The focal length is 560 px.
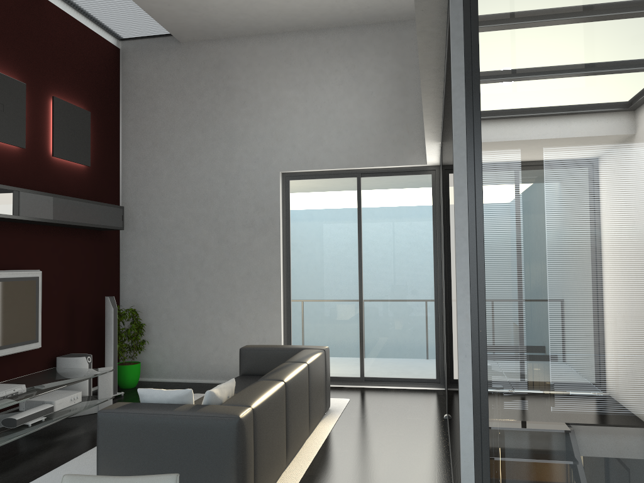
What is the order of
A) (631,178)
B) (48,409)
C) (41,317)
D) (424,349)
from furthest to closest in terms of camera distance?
(424,349)
(41,317)
(48,409)
(631,178)

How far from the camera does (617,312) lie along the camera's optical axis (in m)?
2.11

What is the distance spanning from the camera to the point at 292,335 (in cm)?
712

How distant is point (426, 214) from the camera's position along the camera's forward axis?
6.87 metres

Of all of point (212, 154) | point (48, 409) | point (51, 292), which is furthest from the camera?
point (212, 154)

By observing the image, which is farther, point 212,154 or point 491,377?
point 212,154

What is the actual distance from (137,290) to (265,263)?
1.82 meters

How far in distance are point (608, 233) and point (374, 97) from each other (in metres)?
5.12

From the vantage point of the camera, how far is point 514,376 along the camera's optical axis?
2.18 metres

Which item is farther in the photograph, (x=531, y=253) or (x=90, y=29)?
(x=90, y=29)

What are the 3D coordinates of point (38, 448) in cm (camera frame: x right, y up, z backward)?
(-239, -174, -470)

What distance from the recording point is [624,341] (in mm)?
2102

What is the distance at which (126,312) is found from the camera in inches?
295

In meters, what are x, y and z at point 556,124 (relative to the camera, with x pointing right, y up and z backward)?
(0.92, 0.46, -2.18)

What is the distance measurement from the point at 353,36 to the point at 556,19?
16.8ft

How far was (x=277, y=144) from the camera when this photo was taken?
715 centimetres

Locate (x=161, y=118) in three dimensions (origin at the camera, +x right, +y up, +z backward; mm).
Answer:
(-2147, 1649, -7482)

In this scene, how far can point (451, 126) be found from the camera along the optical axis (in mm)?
2531

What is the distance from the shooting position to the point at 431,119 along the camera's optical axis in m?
4.62

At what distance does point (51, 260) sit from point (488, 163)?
5.42 metres

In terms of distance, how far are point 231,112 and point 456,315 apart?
18.0 ft

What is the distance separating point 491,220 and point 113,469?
8.50ft

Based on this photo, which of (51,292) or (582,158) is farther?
(51,292)
